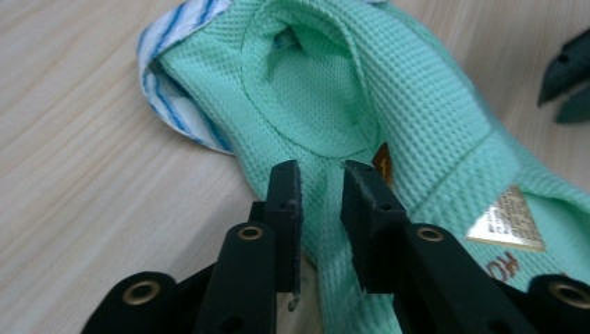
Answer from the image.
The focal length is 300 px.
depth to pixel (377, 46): 0.099 m
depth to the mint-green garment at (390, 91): 0.109 m
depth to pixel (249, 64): 0.130 m
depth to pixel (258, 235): 0.069 m
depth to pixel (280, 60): 0.143 m
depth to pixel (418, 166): 0.106 m
